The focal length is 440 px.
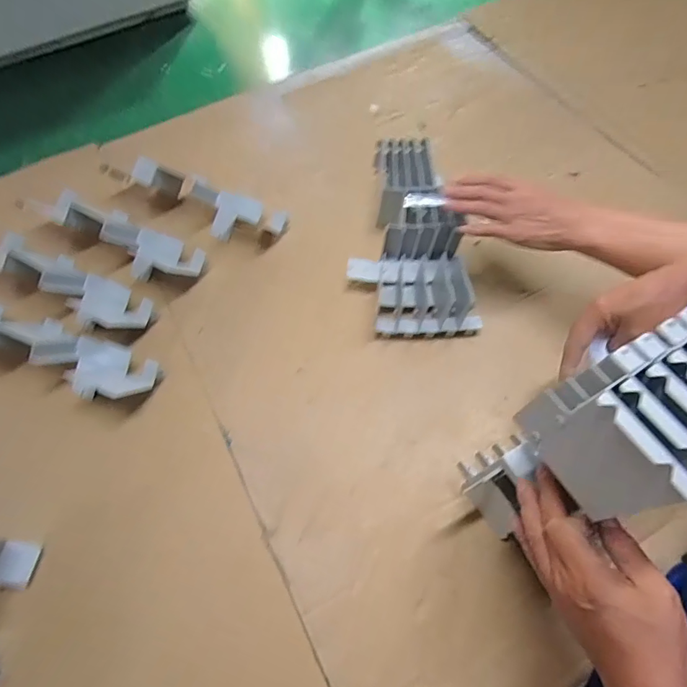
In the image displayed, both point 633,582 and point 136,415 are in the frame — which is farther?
point 136,415

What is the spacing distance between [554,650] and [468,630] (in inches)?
3.43

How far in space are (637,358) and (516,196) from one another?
33.6cm

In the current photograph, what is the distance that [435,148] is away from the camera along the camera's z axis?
2.766 ft

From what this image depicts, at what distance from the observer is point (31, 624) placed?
501 mm

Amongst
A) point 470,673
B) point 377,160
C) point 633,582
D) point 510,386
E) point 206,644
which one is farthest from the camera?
point 377,160

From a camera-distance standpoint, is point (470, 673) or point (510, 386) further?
point (510, 386)

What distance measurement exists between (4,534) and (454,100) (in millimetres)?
1026

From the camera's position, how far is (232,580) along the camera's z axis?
539 mm

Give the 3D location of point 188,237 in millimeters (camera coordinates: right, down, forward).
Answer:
(-271, -185, 764)

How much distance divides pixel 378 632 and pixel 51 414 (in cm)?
51.7

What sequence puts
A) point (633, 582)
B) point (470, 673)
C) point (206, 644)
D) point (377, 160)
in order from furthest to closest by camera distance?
point (377, 160)
point (206, 644)
point (470, 673)
point (633, 582)

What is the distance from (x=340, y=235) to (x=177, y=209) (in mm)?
291

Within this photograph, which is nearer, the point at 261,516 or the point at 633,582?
the point at 633,582

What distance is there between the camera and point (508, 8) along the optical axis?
1063 millimetres

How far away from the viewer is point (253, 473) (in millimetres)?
565

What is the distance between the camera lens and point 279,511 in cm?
54.4

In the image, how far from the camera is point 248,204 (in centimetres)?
74.1

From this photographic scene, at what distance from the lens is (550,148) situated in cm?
80.8

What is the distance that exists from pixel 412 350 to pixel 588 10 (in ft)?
3.360

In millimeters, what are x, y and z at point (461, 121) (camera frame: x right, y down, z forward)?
(233, -438, 863)

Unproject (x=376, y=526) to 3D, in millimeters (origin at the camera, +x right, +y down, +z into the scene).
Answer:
(41, 227, 541)

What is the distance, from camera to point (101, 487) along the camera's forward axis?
579 millimetres
